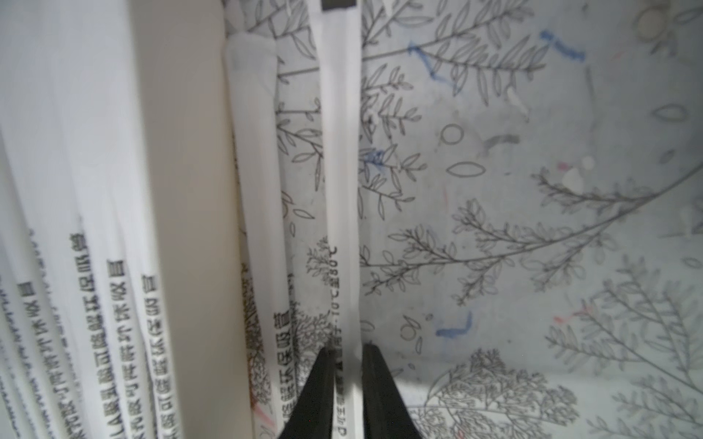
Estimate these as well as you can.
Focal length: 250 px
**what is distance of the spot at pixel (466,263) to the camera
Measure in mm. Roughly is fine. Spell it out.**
eighty-four millimetres

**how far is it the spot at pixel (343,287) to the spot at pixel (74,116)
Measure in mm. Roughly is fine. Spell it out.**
ninety-three millimetres

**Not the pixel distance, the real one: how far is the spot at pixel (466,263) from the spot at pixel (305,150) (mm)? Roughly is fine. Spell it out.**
sixty-five millimetres

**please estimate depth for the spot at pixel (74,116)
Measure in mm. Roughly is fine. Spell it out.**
seventy-one millimetres

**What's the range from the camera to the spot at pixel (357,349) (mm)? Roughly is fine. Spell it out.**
ninety-three millimetres

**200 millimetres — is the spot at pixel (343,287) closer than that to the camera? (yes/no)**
yes

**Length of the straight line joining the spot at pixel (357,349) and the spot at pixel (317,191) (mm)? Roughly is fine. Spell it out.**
fifty-seven millimetres

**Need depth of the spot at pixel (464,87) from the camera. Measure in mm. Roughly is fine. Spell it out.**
seventy-two millimetres

